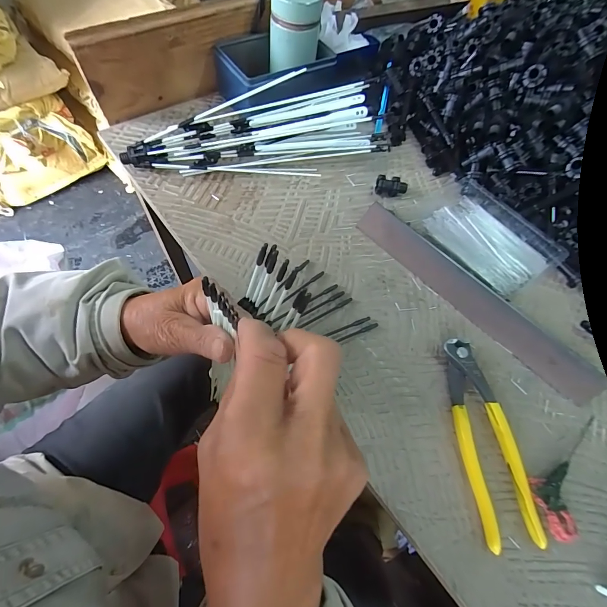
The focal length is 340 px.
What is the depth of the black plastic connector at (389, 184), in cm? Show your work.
Opposite edges: (374, 186), (408, 186)
Actual size ≈ 4.1 cm
Size in the image = 408 - 374 = 34 px
Depth = focal length × actual size / size in the image = 340 × 4.1 / 34 = 41.0 cm
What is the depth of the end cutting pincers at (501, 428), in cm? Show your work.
Opposite edges: (443, 345), (501, 545)
Actual size ≈ 18.0 cm
Size in the image = √((501 - 443)² + (545 - 345)²) = 208 px
Depth = focal length × actual size / size in the image = 340 × 18.0 / 208 = 29.4 cm
